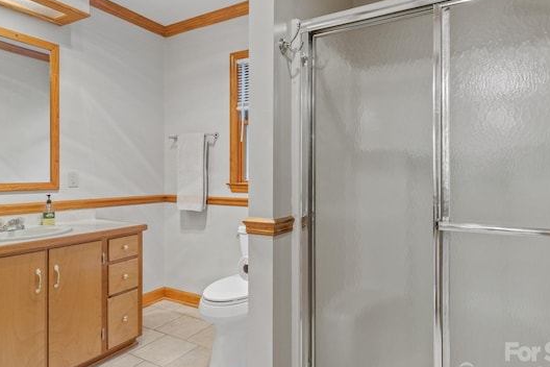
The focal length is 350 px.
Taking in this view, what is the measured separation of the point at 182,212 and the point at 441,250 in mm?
2286

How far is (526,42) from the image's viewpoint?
133 cm

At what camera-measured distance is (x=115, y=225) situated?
2.37m

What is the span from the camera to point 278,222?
150 cm

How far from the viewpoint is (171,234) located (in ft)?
10.6

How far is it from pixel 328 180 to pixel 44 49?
210 cm

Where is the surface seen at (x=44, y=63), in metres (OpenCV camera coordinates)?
(-1.53, -0.80, 2.35)

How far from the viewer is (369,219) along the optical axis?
163cm

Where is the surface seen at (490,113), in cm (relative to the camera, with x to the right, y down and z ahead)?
(85, -28, 138)

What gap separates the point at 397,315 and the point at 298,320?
0.45 metres

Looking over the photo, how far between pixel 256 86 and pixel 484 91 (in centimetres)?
92

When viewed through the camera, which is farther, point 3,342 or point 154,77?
point 154,77

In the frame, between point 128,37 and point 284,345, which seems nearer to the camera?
point 284,345

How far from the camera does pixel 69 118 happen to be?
98.2 inches

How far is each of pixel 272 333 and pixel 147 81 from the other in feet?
8.09

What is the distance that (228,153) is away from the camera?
9.45ft

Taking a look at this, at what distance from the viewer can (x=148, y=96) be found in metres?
3.10

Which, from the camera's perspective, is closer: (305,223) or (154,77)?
(305,223)

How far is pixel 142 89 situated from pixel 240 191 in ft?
4.11

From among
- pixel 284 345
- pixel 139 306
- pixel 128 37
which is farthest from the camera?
pixel 128 37

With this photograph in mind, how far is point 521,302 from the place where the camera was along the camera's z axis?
1411mm

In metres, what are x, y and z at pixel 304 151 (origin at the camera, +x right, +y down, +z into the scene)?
(0.14, -0.15, 1.68)

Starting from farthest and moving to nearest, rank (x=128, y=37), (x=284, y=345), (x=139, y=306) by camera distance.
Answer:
1. (x=128, y=37)
2. (x=139, y=306)
3. (x=284, y=345)
